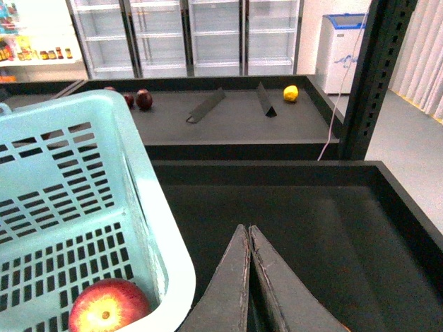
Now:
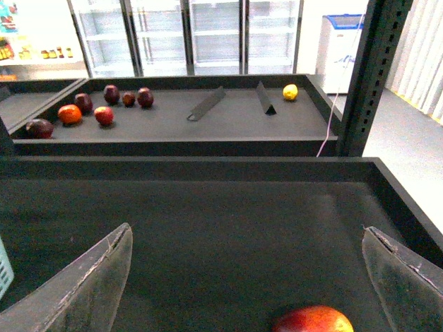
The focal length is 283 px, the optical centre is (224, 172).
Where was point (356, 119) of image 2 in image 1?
[358, 122]
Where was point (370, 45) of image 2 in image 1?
[373, 47]
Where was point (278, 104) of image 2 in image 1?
[278, 106]
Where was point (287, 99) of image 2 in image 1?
[287, 100]
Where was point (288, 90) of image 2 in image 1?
[289, 91]
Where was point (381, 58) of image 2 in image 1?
[383, 60]
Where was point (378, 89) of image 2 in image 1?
[381, 91]
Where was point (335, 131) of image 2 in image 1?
[337, 133]
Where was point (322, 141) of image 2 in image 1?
[324, 144]
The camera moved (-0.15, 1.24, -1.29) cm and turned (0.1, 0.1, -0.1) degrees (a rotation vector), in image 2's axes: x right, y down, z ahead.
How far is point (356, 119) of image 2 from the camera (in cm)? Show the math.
Match in image 1: (358, 122)
Lens distortion: small
With the camera's turn undone = (358, 122) rotated by (-0.1, -0.1, 0.1) degrees = (357, 123)
Shift in y = 123 - 119 = 4 px, too small to triangulate
Depth ≈ 75.2 cm
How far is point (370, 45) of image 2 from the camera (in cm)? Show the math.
Match in image 1: (373, 47)
Lens distortion: small
With the camera's turn undone = (373, 47) rotated by (-0.1, -0.1, 0.1) degrees = (372, 48)
Shift in y = 48 - 45 = 3 px, too small to triangulate
Depth ≈ 65.4 cm
